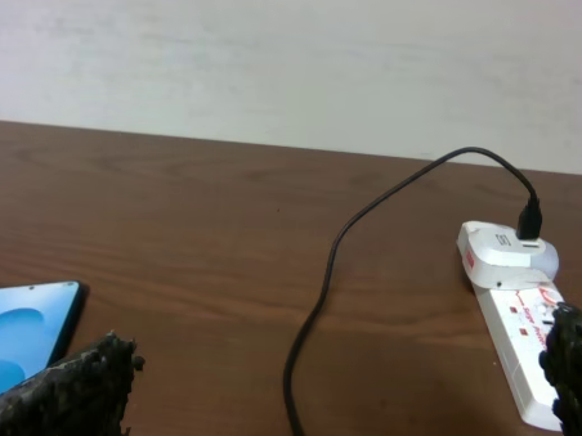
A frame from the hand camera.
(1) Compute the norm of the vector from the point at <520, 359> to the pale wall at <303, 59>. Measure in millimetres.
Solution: 440
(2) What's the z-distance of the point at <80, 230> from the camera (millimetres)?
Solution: 401
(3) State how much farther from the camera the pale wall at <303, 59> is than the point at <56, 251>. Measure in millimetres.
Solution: 176
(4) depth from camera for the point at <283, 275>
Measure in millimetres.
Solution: 358
